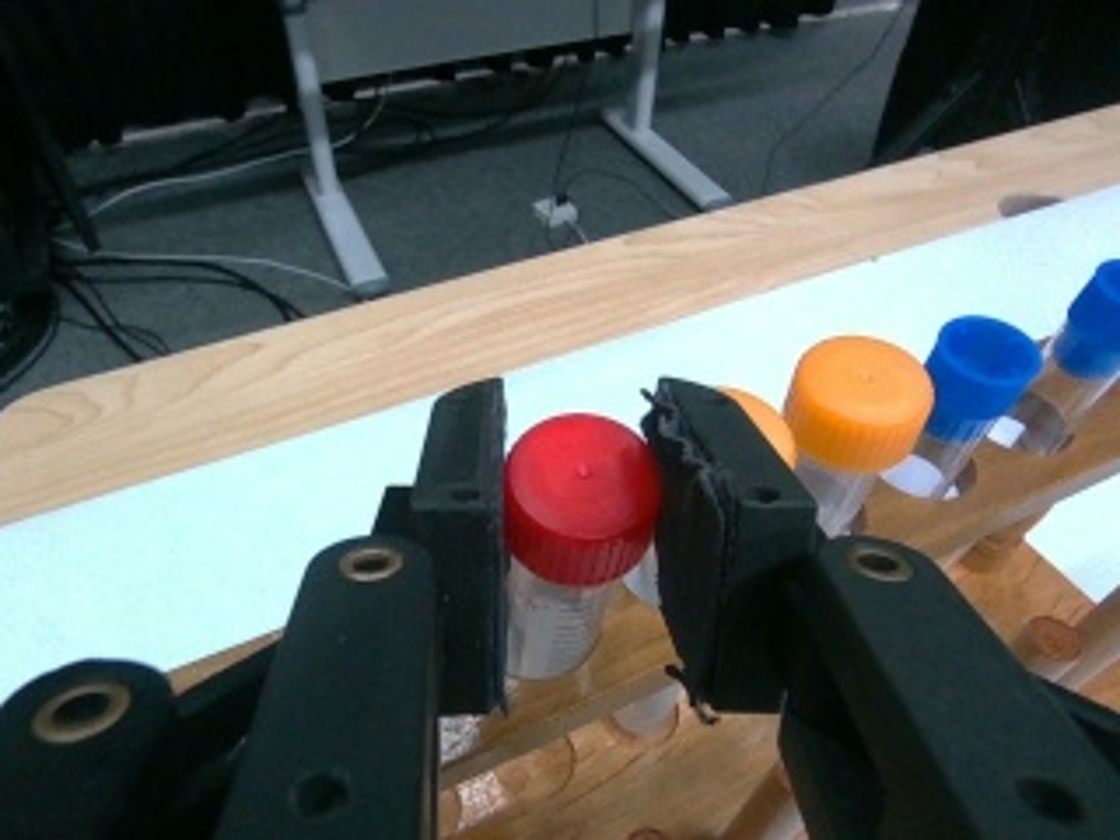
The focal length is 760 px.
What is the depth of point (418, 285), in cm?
143.3
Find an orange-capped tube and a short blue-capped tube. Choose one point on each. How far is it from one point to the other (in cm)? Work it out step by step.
Orange-capped tube: pixel (859, 397), depth ≈ 11.7 cm
Short blue-capped tube: pixel (985, 362), depth ≈ 13.2 cm
Gap in the image plane ≈ 3.0 cm
Depth gap = 13.2 − 11.7 = 1.5 cm
Distance = √(gap in the image plane² + depth gap²) = √(3.0² + 1.5²) = 3.4 cm
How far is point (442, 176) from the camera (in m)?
1.725
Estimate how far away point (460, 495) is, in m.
0.078
